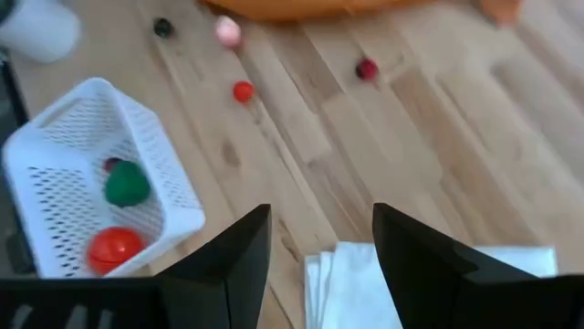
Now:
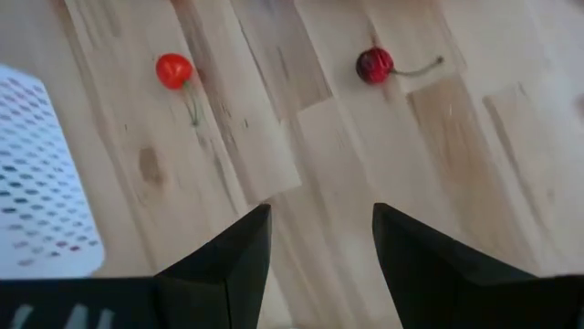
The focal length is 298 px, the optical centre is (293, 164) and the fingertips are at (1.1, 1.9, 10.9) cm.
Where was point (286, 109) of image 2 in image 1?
[316, 104]
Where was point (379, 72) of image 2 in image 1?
[369, 73]
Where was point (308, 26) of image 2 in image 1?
[322, 54]
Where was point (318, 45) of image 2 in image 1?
[329, 63]
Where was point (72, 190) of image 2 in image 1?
[178, 179]
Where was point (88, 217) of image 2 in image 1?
[191, 193]
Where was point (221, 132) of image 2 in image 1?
[275, 125]
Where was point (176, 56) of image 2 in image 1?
[244, 82]
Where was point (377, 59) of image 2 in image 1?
[366, 64]
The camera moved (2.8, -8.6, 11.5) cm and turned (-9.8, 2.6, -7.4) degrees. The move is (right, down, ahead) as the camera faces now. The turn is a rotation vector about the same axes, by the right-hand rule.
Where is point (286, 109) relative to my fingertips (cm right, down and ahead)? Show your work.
Match in image 1: (316, 104)
Lens distortion: small
Corrected for the turn = (316, 104) rotated by (9.8, -2.6, 7.4) degrees = (315, 52)
Parallax in y = 52 - 109 = -57 px
Pixels from centre = 52 - 164 = -112 px
Depth = (focal length * move down - pixels from centre * move ahead) / parallax = (298 * (-8.6) - (-112) * 11.5) / (-57) = (-2562.8 - (-1288)) / (-57) = -1274.8 / (-57) = 22.4 cm
Right of the camera = (x - centre x) * depth / focal length = (286 - 293) * 22.4 / 298 = -0.5 cm
Down from the camera = (y - centre y) * depth / focal length = (109 - 164) * 22.4 / 298 = -4.1 cm
From the fingertips = (right, down, depth) - fingertips = (-0.5, -4.1, 22.4) - (1.1, 1.9, 10.9) = (-1.6, -6.0, 11.5) cm
Between the fingers? no
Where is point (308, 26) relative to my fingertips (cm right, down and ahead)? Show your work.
Match in image 1: (322, 54)
Lens distortion: small
Corrected for the turn = (322, 54) rotated by (9.8, -2.6, 7.4) degrees = (329, -3)
Parallax in y = -3 - 26 = -29 px
Pixels from centre = -3 - 164 = -167 px
Depth = (focal length * move down - pixels from centre * move ahead) / parallax = (298 * (-8.6) - (-167) * 11.5) / (-29) = (-2562.8 - (-1920.5)) / (-29) = -642.3 / (-29) = 22.1 cm
Right of the camera = (x - centre x) * depth / focal length = (308 - 293) * 22.1 / 298 = 1.1 cm
Down from the camera = (y - centre y) * depth / focal length = (26 - 164) * 22.1 / 298 = -10.2 cm
From the fingertips = (right, down, depth) - fingertips = (1.1, -10.2, 22.1) - (1.1, 1.9, 10.9) = (0.0, -12.1, 11.2) cm
Between the fingers? no
